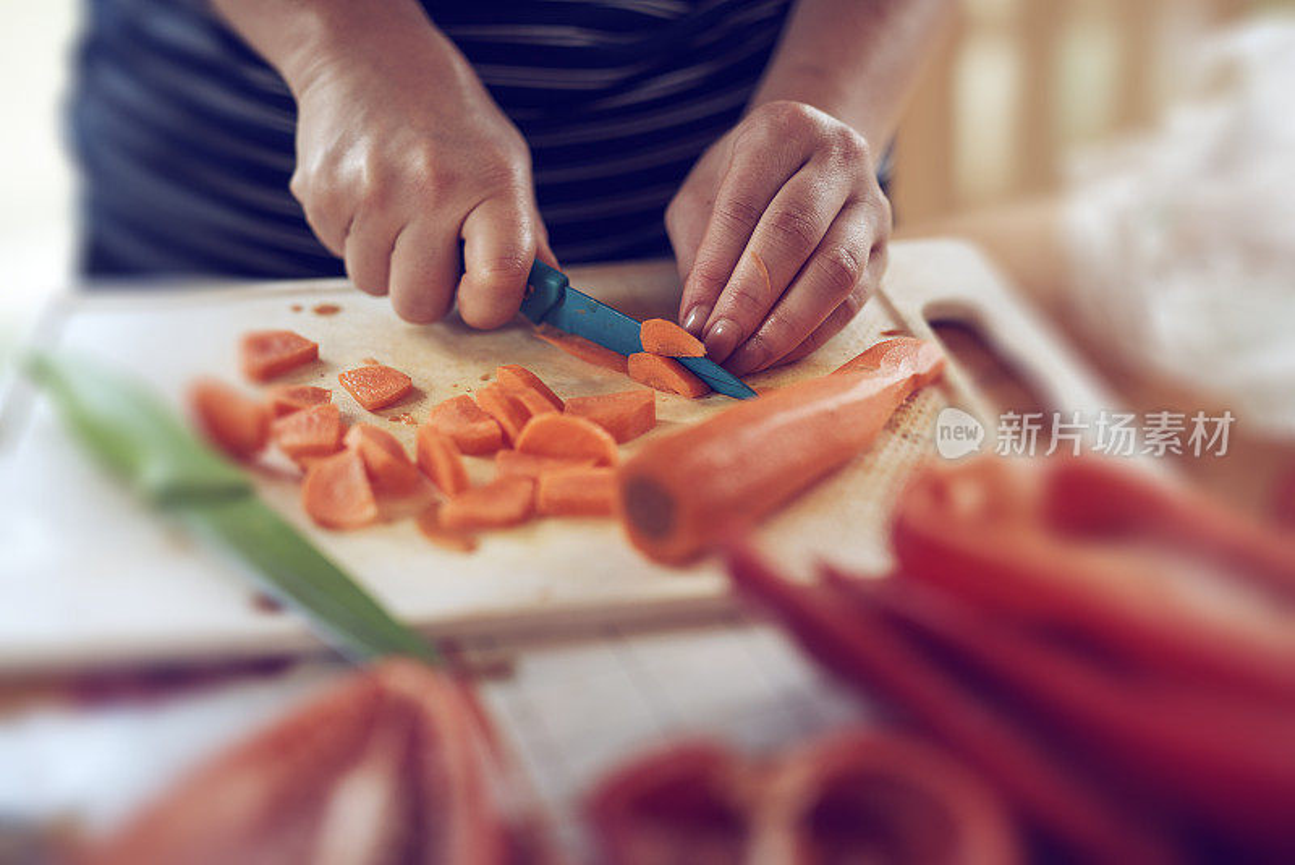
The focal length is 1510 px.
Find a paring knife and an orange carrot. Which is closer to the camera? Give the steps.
Paring knife: at (607, 326), depth ~ 61.4 cm
Orange carrot: at (760, 455), depth ~ 51.4 cm
Compare the depths: 51.4 < 61.4
Answer: orange carrot
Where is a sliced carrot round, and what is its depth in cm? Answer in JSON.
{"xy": [567, 439], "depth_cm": 54.7}
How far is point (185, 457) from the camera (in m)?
0.439
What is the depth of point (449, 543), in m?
0.510
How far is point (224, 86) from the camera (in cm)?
68.5
